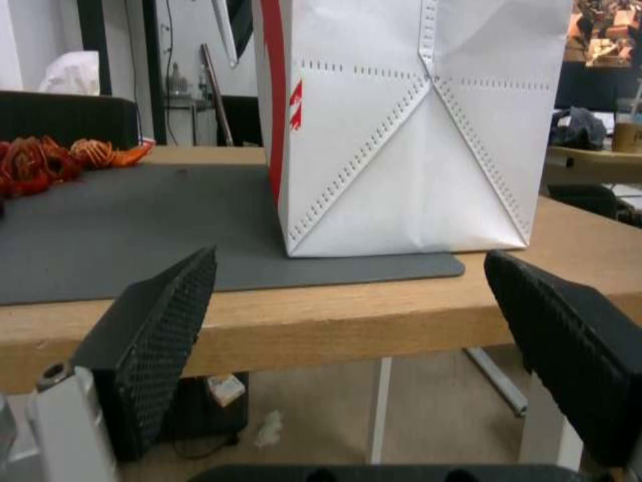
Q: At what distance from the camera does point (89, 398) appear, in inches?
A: 2.4 inches
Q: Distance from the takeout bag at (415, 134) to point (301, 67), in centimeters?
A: 8.4 centimeters
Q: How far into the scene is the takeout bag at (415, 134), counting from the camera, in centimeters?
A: 22.3 centimeters
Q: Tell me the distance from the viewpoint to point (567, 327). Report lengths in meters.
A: 0.083 meters
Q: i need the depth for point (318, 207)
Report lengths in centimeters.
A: 22.1 centimeters
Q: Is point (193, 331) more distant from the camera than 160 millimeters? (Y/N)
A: N
